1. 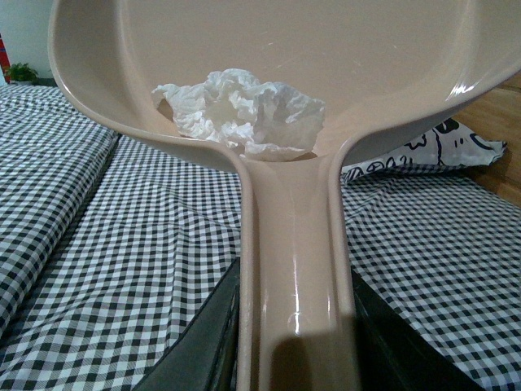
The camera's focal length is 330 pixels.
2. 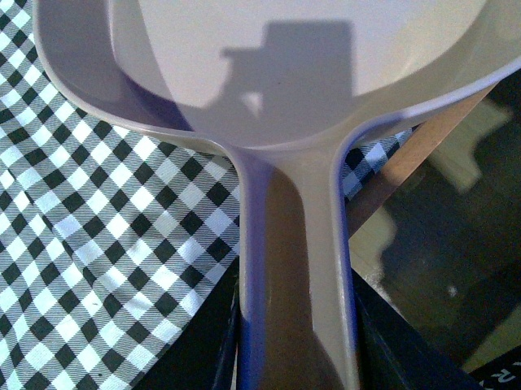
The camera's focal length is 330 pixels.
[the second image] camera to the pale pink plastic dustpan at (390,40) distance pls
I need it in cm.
16.3
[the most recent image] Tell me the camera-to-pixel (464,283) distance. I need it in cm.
61.5
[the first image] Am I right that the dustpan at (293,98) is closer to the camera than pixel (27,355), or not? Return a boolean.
true
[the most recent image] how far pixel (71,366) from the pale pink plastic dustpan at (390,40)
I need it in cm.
24.4
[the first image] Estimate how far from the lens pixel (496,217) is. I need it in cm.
74.4
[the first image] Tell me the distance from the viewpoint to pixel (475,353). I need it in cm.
42.3
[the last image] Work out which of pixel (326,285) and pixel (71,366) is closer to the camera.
pixel (326,285)
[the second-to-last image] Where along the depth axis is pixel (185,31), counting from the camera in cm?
19.4
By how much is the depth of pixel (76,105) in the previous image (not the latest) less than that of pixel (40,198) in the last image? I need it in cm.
6.0
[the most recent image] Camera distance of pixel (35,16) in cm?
15.2
